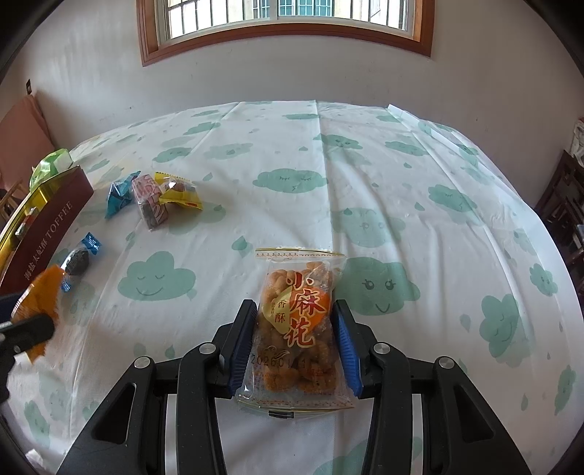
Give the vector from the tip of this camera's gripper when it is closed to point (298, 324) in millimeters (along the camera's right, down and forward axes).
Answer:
(1, -1, -28)

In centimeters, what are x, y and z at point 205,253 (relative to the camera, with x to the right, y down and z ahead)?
(-6.4, 0.4, 15.7)

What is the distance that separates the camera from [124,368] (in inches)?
3.83

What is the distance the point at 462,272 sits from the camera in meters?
0.142

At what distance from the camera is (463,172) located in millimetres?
248

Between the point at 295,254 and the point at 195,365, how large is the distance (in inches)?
3.54

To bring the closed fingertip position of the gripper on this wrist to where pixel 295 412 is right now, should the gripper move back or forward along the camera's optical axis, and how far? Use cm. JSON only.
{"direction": "back", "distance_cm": 4.5}

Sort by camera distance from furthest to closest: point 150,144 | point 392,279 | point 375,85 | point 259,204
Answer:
point 375,85 > point 150,144 > point 259,204 > point 392,279

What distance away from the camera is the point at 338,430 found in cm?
8.4

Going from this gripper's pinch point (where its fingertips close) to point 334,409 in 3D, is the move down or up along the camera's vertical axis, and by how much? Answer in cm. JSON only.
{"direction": "down", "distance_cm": 3.9}

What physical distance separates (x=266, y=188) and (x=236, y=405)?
178 mm

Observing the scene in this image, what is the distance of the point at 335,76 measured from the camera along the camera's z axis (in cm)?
83.6

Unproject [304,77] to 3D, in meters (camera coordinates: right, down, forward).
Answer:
(0.058, -0.820, 0.856)

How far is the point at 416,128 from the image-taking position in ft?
1.134

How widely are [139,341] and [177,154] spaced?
0.259m

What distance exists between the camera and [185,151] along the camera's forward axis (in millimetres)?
274

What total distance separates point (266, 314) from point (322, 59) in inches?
44.93

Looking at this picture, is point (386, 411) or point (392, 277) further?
point (392, 277)

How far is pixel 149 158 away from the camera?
10.84 inches

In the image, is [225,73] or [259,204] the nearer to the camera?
[259,204]

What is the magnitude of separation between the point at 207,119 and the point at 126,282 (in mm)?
363

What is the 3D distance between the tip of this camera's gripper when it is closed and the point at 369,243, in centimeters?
7.6

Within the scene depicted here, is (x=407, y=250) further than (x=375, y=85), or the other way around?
(x=375, y=85)

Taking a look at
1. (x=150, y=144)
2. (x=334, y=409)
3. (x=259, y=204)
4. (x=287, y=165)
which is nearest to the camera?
(x=334, y=409)

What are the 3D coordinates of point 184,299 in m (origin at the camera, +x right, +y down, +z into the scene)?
(-0.071, 0.034, 0.132)

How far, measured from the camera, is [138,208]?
0.643ft

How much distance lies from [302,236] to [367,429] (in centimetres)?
13.5
